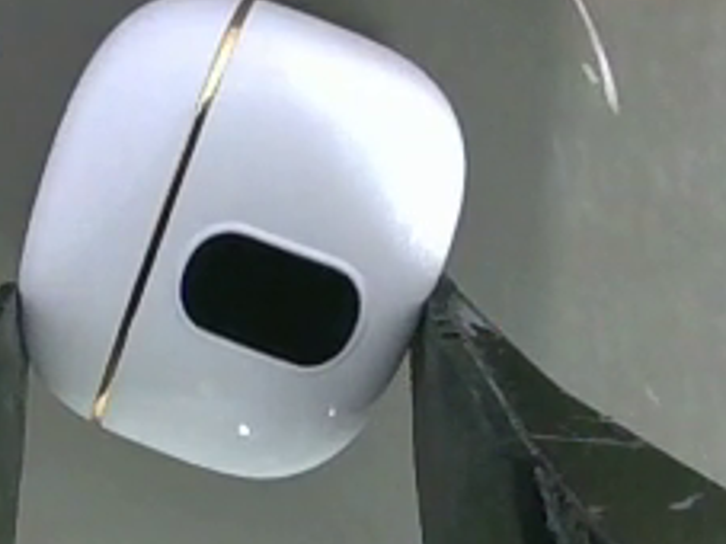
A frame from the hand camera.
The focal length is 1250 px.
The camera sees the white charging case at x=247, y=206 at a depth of 13.0 centimetres.
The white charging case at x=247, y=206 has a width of 4.3 centimetres.
